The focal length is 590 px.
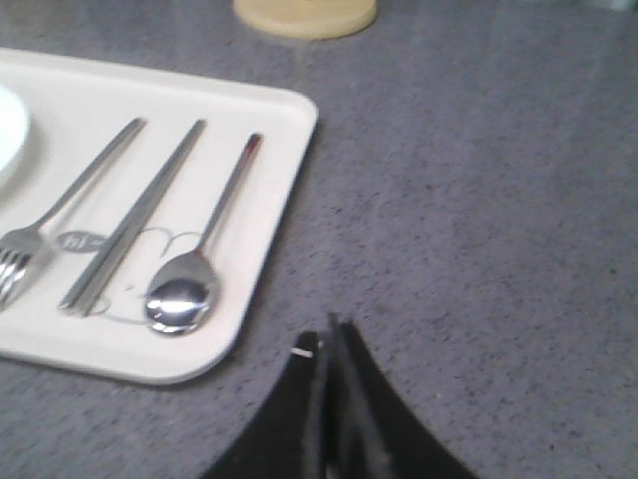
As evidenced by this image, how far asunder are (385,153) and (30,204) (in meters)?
0.245

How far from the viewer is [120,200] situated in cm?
38.6

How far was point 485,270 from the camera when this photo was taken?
1.165 ft

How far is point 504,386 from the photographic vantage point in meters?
0.298

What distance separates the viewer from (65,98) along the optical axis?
46.8 cm

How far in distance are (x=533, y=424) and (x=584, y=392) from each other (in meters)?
0.035

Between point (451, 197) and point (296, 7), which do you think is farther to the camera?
point (296, 7)

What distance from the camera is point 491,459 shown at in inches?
10.68

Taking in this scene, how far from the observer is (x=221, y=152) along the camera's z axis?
42.8 centimetres

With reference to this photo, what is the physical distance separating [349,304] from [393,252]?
0.166ft

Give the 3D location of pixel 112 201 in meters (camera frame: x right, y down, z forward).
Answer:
(-0.135, -0.025, 0.385)

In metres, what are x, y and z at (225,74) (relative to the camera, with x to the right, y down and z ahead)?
(-0.082, -0.145, 0.511)

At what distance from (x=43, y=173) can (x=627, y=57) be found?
0.526 m

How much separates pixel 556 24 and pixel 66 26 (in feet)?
1.620

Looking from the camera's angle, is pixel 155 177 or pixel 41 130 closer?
pixel 155 177

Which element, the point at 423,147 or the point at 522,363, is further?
the point at 423,147

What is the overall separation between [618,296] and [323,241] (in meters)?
0.175

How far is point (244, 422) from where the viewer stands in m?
0.279

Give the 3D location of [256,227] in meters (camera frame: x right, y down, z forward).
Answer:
(-0.040, -0.008, 0.373)

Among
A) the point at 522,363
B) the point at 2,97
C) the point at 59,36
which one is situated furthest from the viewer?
the point at 59,36

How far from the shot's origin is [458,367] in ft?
1.002

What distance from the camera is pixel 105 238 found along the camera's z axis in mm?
361

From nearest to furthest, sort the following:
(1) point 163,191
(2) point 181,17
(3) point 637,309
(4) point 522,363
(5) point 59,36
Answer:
(4) point 522,363
(3) point 637,309
(1) point 163,191
(5) point 59,36
(2) point 181,17
